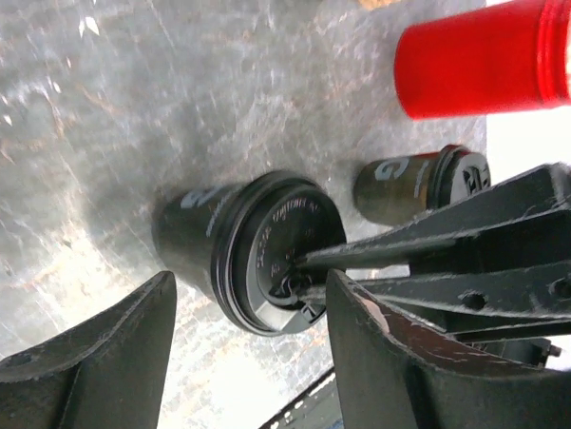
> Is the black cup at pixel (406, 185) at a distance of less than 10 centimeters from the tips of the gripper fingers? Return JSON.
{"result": false}
